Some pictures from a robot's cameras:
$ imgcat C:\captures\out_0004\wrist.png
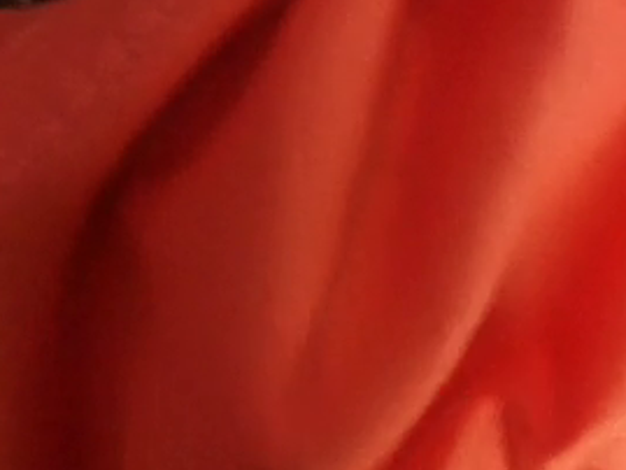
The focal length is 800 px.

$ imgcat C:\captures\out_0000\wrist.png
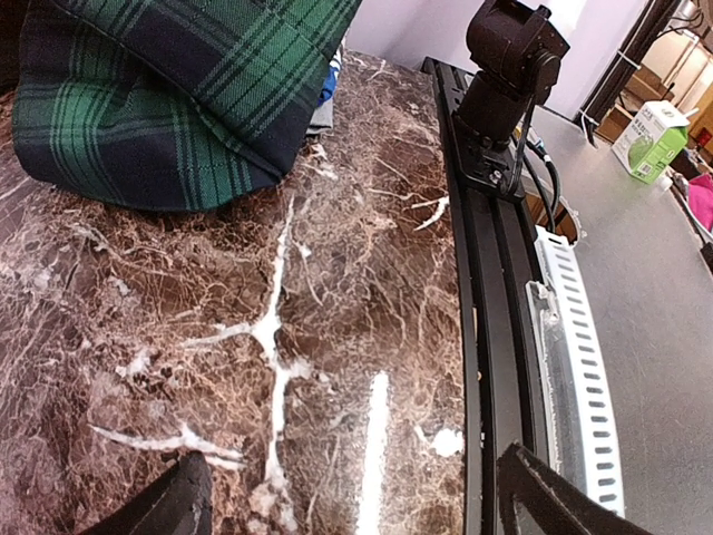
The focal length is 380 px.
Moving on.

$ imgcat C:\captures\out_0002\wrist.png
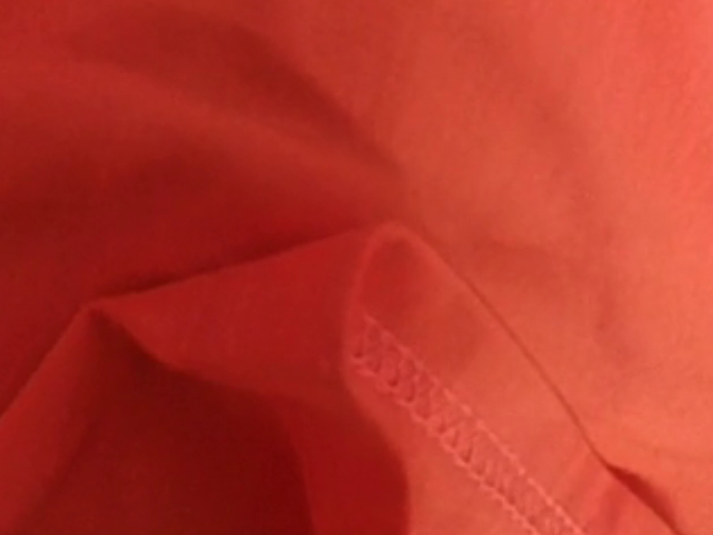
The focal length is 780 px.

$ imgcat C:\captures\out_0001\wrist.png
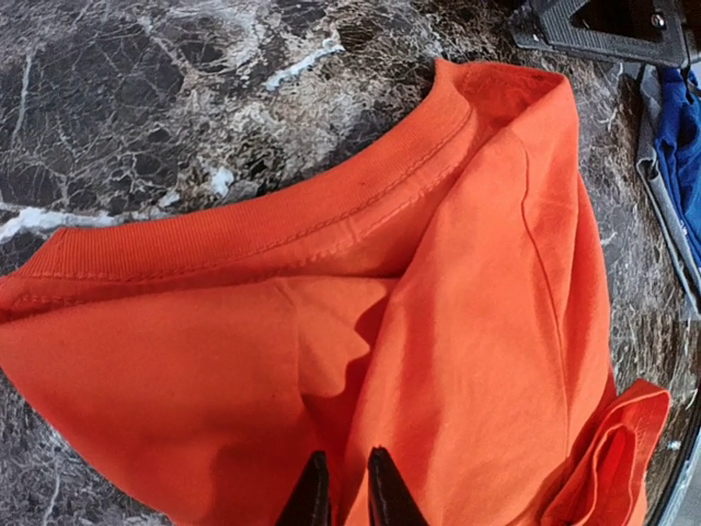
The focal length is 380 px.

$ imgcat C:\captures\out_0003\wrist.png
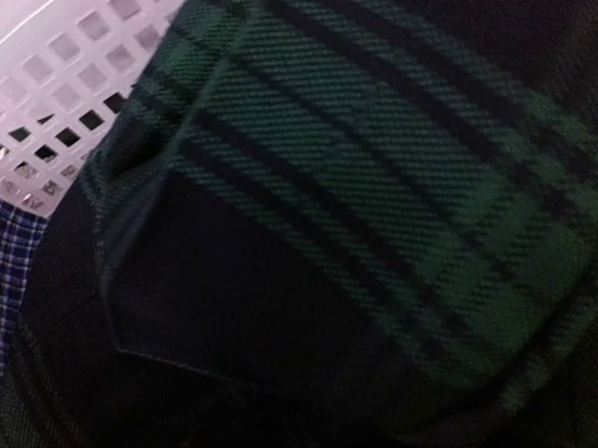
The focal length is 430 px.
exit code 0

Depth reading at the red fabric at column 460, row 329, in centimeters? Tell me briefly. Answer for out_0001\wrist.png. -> Roughly 12.4 cm from the viewpoint.
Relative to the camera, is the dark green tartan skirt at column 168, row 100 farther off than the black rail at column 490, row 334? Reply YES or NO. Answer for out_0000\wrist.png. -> NO
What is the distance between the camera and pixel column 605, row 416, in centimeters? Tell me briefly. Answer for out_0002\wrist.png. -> That's 12.4 cm.
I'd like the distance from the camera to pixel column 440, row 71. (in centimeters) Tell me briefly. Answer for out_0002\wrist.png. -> Close to 9.5 cm.
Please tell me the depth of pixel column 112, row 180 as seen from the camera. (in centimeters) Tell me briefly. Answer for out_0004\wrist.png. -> About 7.5 cm from the camera.
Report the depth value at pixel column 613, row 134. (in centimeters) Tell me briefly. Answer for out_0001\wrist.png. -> 23.8 cm or so.
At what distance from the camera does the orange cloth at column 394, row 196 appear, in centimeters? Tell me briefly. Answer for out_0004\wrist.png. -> Around 8.4 cm.
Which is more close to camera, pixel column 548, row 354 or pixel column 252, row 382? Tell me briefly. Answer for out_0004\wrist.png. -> That's pixel column 252, row 382.
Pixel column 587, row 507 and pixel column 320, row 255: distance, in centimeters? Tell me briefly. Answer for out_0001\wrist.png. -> That's roughly 17.2 cm.
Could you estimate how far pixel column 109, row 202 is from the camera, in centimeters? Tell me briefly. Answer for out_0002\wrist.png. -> It's 8.1 cm away.
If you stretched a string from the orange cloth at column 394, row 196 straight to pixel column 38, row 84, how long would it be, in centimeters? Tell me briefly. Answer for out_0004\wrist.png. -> That's roughly 3.8 cm.
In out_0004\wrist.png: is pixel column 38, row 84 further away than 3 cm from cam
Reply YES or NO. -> YES
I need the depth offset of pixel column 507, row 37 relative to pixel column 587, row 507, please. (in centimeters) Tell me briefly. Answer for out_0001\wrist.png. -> By about 6.7 cm.
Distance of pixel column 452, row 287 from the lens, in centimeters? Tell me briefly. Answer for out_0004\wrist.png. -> Its depth is about 8.5 cm.
